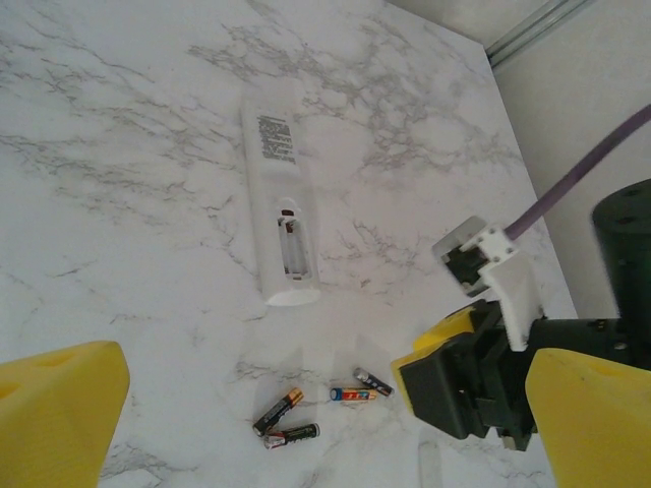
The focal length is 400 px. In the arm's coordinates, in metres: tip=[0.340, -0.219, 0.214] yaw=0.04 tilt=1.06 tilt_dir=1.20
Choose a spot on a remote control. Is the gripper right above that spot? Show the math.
Remote control: pixel (284, 214)
Where the gripper would land: (141, 391)
Error right in the image: about 0.081 m
Error up in the image: about 0.140 m
Image right, in the arm's axes = (cos(yaw), sin(yaw)) = (cos(0.04), sin(0.04)) = (0.999, 0.040)
Image up, in the arm's axes = (-sin(yaw), cos(yaw)) = (-0.040, 0.999)
Move = error right * image right + error up * image up = 0.081 * (0.999, 0.040) + 0.140 * (-0.040, 0.999) = (0.075, 0.143) m
Goal = tip + move = (0.340, -0.219) + (0.075, 0.143) = (0.415, -0.076) m
Distance to move = sqrt(0.075^2 + 0.143^2) = 0.161 m
Lined up (within 0.02 m)? 0.161 >= 0.02, so no
